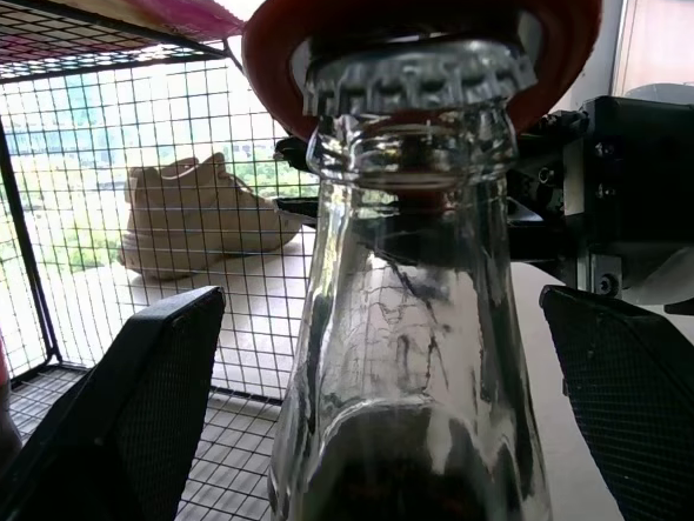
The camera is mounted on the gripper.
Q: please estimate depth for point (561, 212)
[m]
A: 0.142 meters.
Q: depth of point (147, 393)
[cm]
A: 6.3 centimeters.
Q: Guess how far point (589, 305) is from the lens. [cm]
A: 8.6 centimeters.
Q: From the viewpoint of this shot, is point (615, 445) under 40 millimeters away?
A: No.
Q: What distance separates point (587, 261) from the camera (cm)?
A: 13.0 centimeters.
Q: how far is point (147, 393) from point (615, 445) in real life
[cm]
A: 7.1 centimeters.
